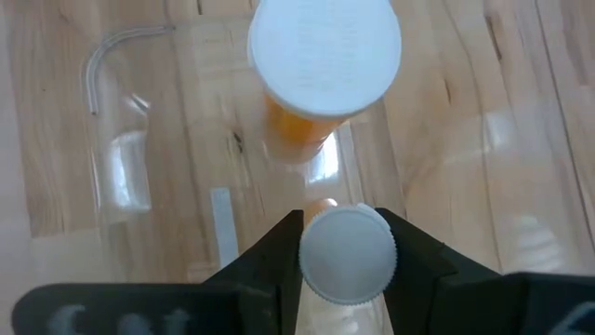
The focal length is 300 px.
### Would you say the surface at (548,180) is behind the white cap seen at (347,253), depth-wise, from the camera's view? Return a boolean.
True

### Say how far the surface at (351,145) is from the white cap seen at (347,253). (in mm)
90 mm.

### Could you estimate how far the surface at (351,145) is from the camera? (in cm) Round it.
16 cm.

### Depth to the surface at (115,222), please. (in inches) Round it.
6 in.

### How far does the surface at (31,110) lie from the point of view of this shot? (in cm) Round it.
15 cm.

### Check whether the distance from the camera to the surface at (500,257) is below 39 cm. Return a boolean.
True

